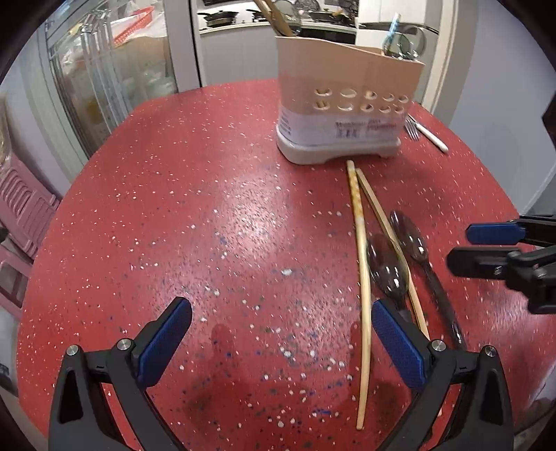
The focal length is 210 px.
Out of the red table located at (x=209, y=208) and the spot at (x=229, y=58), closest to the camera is the red table located at (x=209, y=208).
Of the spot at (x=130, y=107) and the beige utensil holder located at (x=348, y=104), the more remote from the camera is the spot at (x=130, y=107).
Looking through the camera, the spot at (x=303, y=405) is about four inches away.
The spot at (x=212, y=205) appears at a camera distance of seven inches.
